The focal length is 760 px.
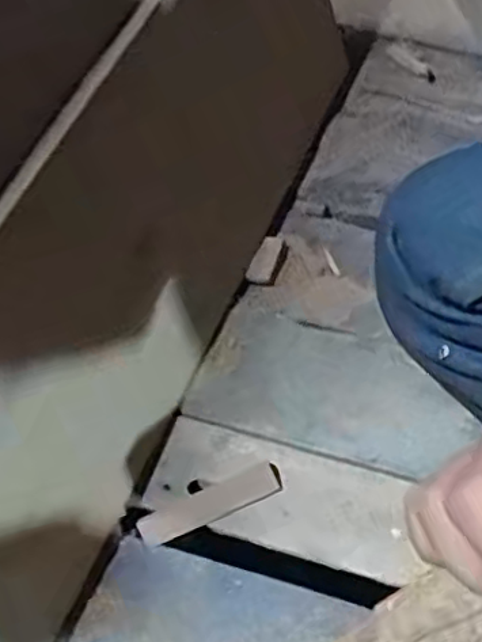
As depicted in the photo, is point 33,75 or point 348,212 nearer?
point 33,75

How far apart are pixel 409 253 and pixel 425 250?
0.034 feet

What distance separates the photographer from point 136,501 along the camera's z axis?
0.540 metres

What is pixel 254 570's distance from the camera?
50.5 cm

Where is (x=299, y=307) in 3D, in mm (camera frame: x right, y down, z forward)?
(48, -9, 602)

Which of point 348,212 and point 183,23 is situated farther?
point 348,212

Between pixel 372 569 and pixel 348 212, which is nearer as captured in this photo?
pixel 372 569

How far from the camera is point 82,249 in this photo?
512 mm

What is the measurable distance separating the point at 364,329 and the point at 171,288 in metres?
0.155

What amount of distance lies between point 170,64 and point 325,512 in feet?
1.005

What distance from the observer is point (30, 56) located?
0.502m

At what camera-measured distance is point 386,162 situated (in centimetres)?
67.4

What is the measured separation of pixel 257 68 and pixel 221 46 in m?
0.048

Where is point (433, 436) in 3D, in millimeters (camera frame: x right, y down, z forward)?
(137, 82, 521)

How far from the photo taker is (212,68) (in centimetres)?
53.6

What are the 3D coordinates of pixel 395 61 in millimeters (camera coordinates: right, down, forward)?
(148, -241, 728)

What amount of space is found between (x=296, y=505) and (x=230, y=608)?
0.081 m

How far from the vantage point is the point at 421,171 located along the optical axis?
18.51 inches

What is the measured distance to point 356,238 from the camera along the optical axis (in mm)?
635

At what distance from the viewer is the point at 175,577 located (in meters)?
0.509

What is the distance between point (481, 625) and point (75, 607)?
31.5 cm
